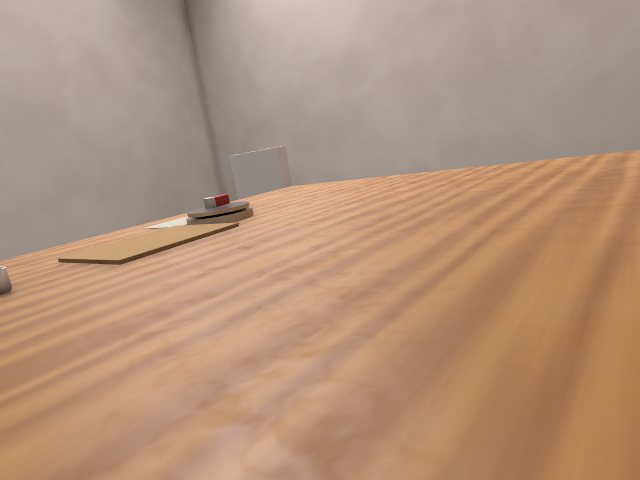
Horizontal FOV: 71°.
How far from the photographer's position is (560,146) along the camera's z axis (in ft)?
7.565

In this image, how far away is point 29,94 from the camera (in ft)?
8.586

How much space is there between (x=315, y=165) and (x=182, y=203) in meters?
1.092

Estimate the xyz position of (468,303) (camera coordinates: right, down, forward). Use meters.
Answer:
(0.108, 0.046, 0.329)

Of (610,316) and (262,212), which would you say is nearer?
(610,316)

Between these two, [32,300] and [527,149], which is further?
[527,149]

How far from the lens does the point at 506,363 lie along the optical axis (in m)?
0.240

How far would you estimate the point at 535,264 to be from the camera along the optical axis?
39.0 cm

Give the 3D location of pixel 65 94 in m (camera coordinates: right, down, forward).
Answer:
(-1.567, -0.896, 2.780)

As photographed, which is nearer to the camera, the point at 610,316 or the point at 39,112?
the point at 610,316

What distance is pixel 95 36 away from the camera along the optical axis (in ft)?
9.632

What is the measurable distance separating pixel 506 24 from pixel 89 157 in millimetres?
2565

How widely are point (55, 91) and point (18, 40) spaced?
12.20 inches

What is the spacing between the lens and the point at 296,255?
567 mm

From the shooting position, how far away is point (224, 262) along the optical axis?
59.3cm

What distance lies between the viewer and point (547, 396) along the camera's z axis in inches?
8.15

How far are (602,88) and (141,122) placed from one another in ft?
9.230

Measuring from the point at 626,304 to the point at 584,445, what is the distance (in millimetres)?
151

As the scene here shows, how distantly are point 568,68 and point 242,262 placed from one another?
2261mm

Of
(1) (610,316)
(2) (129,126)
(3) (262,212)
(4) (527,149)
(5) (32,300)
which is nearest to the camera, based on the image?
(1) (610,316)

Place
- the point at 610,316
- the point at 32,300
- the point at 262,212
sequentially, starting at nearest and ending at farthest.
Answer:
the point at 610,316 < the point at 32,300 < the point at 262,212

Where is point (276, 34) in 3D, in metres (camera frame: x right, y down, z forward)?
(-0.299, -1.412, 3.102)

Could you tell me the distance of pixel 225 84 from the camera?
347.8cm
